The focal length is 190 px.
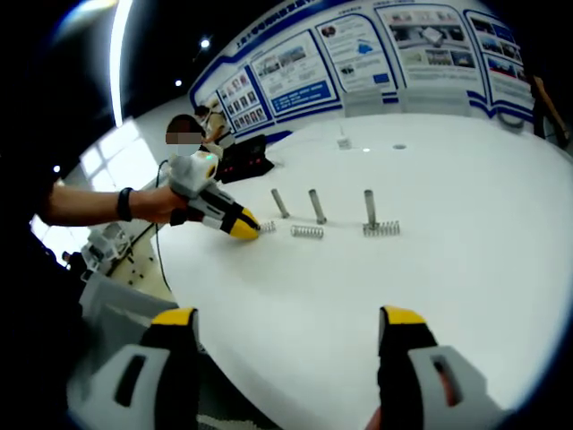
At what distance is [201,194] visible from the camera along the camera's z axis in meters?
0.305

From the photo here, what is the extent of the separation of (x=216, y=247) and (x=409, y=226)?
34.4 cm

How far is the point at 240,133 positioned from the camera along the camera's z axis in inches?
132.13

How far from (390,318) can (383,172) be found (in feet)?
1.123

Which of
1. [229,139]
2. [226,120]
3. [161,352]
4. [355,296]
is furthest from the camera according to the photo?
[226,120]

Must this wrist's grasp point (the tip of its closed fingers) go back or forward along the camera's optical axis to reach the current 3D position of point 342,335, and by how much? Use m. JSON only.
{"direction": "forward", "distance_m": 0.025}

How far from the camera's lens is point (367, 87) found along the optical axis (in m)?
1.564

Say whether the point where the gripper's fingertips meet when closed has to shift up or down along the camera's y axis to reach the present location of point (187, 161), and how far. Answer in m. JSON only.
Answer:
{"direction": "up", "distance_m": 0.150}

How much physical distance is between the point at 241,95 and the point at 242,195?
3062 millimetres

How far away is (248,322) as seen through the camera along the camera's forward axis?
19.9cm

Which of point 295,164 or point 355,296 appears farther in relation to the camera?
point 295,164

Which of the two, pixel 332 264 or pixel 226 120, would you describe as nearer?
pixel 332 264

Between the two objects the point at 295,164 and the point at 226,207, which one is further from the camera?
the point at 295,164

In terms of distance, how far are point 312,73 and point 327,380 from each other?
2.605 metres

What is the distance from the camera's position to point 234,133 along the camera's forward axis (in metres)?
3.466

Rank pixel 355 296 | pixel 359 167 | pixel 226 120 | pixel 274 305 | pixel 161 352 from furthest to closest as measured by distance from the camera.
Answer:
pixel 226 120, pixel 359 167, pixel 274 305, pixel 355 296, pixel 161 352

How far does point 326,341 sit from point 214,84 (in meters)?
4.084

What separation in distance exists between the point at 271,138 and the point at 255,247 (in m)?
3.082

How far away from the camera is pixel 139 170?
3.049m

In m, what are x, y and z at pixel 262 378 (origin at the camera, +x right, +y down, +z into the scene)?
(-0.026, 0.154, 0.136)

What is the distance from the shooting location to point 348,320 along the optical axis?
0.529 feet

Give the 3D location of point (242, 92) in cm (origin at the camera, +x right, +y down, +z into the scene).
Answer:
(-80.8, -220.3, 258.9)

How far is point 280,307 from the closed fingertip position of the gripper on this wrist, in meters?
0.087

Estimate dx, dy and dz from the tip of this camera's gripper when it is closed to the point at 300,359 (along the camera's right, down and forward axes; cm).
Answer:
(0.6, 7.0, 1.9)

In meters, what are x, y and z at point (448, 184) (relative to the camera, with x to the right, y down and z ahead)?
(0.287, -0.068, 0.246)

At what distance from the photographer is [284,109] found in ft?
8.022

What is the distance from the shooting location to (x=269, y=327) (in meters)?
0.185
